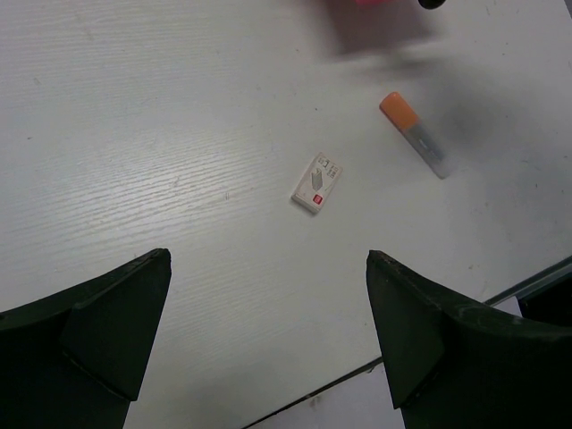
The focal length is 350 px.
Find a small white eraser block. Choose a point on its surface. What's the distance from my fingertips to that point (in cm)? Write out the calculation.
Where the fingertips would meet: at (266, 257), depth ≈ 14.9 cm
Small white eraser block: at (313, 191), depth ≈ 34.9 cm
Forward = object depth - fingertip depth = 34.9 - 14.9 = 20.0 cm
Right of the fingertips ≈ 3.9 cm
Down from the fingertips ≈ -4.3 cm
Total distance = √(forward² + right² + down²) = √(20.0² + 3.9² + (-4.3)²) = 20.8 cm
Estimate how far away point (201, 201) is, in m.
0.33
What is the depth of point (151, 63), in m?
0.34
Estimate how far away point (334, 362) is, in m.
0.34
